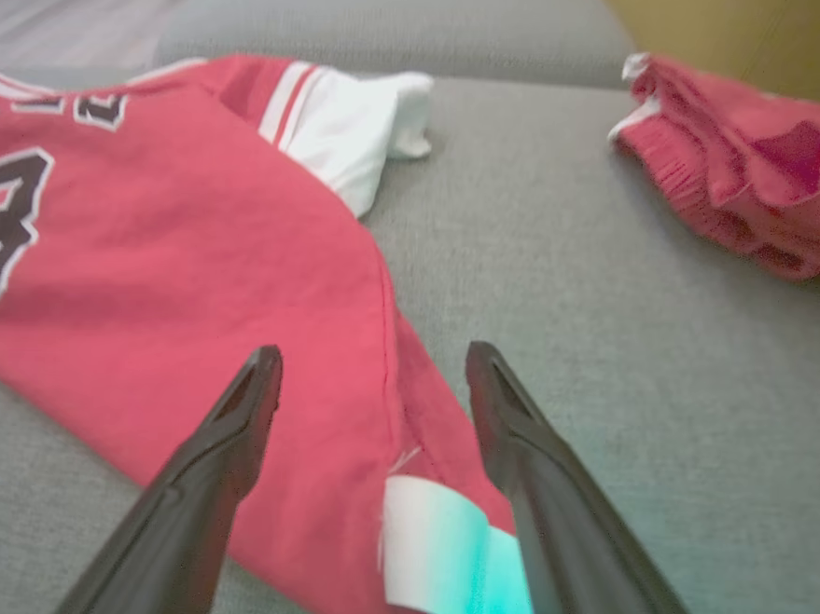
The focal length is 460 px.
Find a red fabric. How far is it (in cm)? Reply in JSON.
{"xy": [194, 257], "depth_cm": 16.0}
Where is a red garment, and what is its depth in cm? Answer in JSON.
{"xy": [783, 175], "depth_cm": 15.3}
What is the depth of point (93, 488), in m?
0.129
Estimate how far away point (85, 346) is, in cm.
14.8
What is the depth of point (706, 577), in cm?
11.9
